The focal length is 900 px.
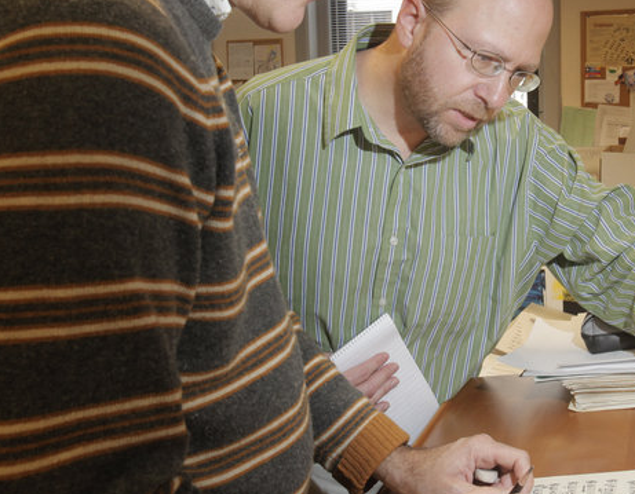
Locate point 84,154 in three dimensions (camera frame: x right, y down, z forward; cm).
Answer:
(-14, -5, 53)

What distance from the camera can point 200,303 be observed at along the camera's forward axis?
0.65 metres

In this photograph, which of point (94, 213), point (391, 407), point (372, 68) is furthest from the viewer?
point (372, 68)

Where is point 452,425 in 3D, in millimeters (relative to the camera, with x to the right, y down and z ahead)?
(193, 255, 1296)

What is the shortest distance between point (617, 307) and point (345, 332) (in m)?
0.46

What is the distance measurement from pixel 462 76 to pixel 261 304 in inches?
34.4

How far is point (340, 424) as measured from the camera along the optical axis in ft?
3.51

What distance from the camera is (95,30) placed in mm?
541

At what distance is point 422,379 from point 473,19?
23.7 inches

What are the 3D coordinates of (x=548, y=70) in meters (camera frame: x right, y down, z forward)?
(1.66, -1.26, 6.37)

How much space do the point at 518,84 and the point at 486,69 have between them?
0.32 ft

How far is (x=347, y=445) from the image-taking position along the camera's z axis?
41.9 inches

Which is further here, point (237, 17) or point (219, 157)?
point (237, 17)

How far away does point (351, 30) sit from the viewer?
24.4 feet

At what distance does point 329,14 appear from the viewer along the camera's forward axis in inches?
292

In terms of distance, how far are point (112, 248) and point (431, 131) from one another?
1.06 m

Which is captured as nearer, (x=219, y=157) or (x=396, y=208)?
(x=219, y=157)

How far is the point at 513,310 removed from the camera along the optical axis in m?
1.67

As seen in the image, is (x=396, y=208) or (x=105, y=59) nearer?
(x=105, y=59)

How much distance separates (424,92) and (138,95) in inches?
40.5

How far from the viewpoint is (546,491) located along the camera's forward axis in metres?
1.03

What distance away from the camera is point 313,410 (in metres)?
1.08

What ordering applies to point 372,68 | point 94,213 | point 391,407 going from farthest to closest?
point 372,68 → point 391,407 → point 94,213
